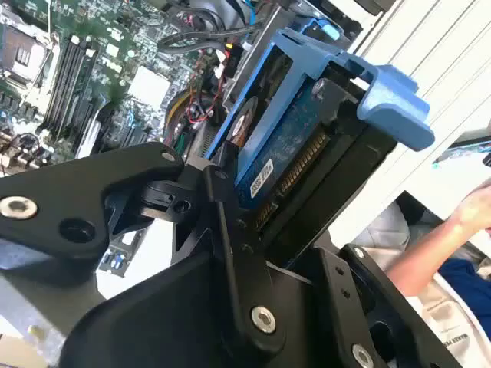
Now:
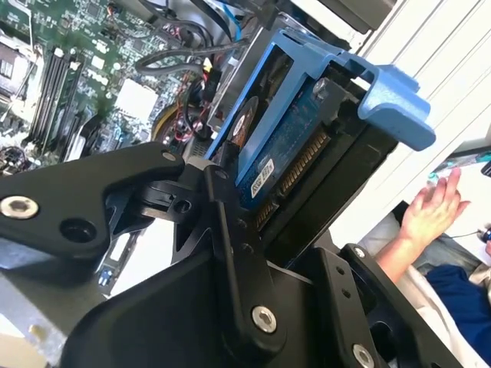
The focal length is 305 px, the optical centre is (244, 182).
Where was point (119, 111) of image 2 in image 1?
[132, 98]
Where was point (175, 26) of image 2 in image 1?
[188, 14]
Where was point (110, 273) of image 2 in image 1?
[122, 256]
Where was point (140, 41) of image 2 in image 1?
[153, 28]
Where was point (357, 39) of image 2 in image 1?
[368, 20]
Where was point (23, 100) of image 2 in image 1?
[39, 87]
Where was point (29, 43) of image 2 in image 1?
[47, 30]
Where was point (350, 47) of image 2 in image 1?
[361, 29]
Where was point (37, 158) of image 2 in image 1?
[50, 145]
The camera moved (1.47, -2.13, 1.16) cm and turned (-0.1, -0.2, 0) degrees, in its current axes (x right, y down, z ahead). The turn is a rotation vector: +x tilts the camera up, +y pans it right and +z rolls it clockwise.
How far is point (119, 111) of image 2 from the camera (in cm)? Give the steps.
Match in image 1: (132, 98)
Lens distortion: small
With the camera's turn undone = (132, 98) rotated by (0.1, 0.2, 0) degrees = (133, 98)
Parallax in x = 133 − 119 = 14 px
Pixels from centre = 133 − 244 = -111 px
Depth = (focal length × move right − pixels from centre × move ahead) ÷ parallax = (305 × 1.47 − (-111) × 1.16) ÷ 14 = (448.35 − (-128.76)) ÷ 14 = 577.11 ÷ 14 = 41.2 cm
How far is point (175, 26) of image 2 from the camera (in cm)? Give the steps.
Match in image 1: (188, 14)
Lens distortion: small
With the camera's turn undone = (188, 14) rotated by (0.1, 0.2, 0) degrees = (189, 13)
Parallax in x = 189 − 175 = 14 px
Pixels from centre = 189 − 244 = -55 px
Depth = (focal length × move right − pixels from centre × move ahead) ÷ parallax = (305 × 1.47 − (-55) × 1.16) ÷ 14 = (448.35 − (-63.8)) ÷ 14 = 512.15 ÷ 14 = 36.6 cm
